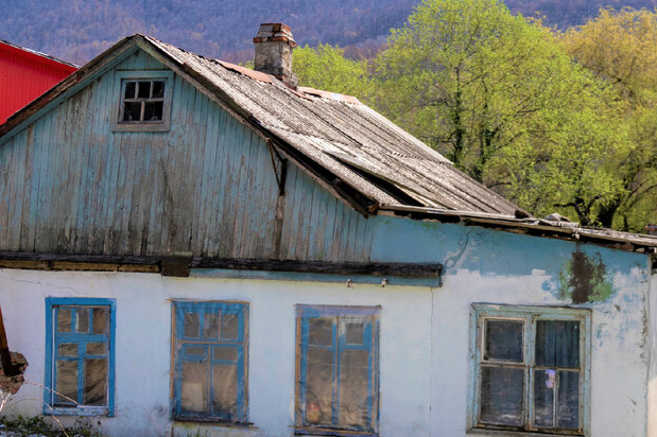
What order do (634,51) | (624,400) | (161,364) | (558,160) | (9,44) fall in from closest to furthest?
(624,400), (161,364), (9,44), (558,160), (634,51)

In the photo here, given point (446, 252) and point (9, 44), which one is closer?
point (446, 252)

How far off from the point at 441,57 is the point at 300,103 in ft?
58.1

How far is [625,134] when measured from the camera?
3505cm

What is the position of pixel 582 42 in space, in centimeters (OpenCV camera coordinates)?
(1216, -842, 4469)

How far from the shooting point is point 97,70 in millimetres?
13710

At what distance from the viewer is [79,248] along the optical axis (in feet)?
45.0

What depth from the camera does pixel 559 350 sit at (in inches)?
446

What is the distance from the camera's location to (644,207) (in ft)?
126

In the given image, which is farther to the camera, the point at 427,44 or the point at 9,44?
the point at 427,44

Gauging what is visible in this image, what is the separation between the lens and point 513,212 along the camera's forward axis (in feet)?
58.6

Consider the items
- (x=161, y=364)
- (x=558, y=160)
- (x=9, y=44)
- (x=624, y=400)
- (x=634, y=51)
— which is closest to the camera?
(x=624, y=400)

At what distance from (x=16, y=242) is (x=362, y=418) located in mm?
5736

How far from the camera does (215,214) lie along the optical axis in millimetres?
13067

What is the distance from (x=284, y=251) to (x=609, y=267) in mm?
4164

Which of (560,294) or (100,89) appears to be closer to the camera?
(560,294)

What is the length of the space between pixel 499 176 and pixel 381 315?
23.0 metres

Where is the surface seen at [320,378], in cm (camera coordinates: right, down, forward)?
(-10, 204, 1235)

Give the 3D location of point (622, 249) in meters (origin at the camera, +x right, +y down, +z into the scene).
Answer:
(3.41, 0.36, 10.89)

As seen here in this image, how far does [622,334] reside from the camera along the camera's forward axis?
35.9 feet

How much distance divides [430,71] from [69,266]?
22.4 meters

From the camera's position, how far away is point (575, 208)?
1449 inches

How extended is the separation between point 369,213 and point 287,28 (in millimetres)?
7864
